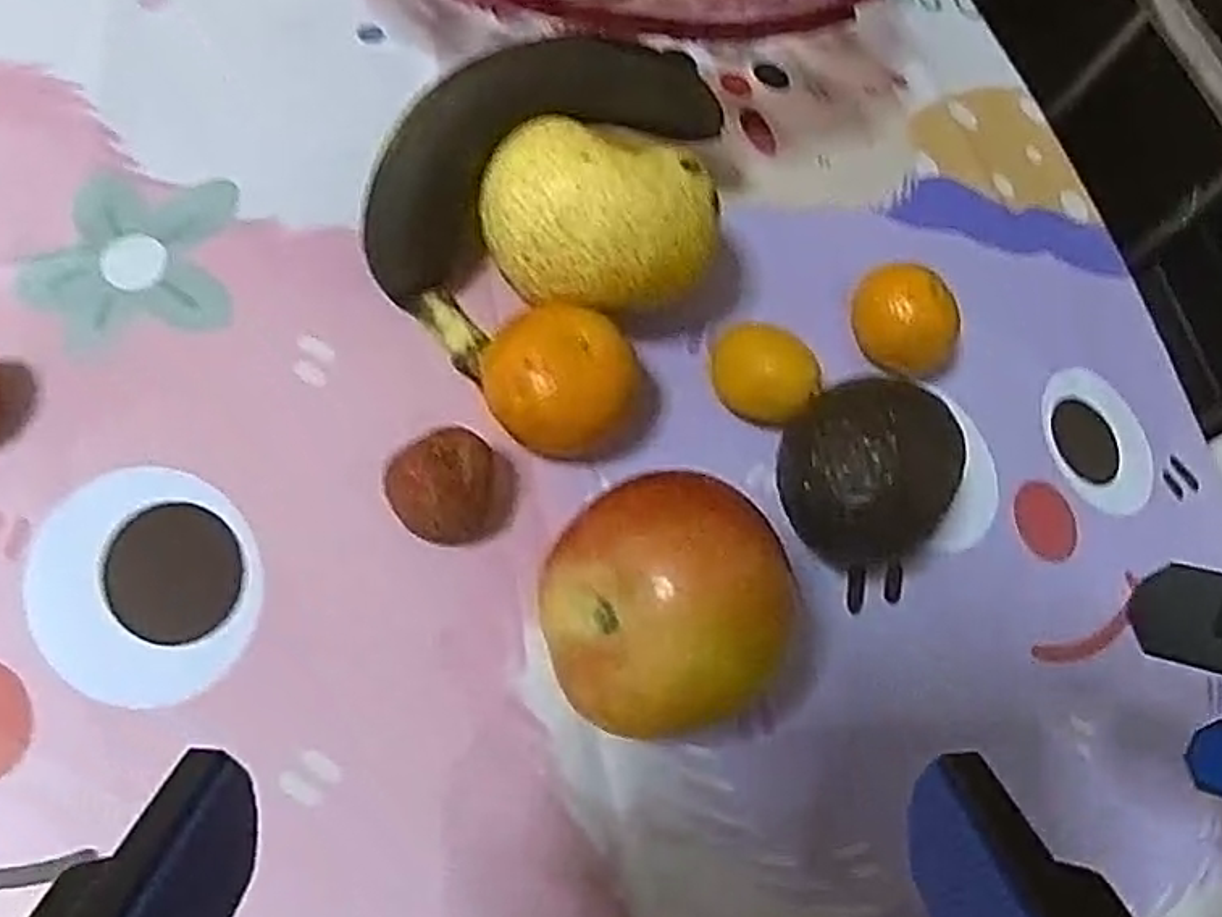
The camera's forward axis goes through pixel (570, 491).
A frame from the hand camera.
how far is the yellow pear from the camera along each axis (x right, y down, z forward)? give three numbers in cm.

0.8, -8.3, 27.5

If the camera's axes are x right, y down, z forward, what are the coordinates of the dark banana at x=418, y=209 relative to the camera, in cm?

-4.6, -9.1, 29.1

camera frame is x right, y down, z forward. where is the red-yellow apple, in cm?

2.4, 2.1, 23.6

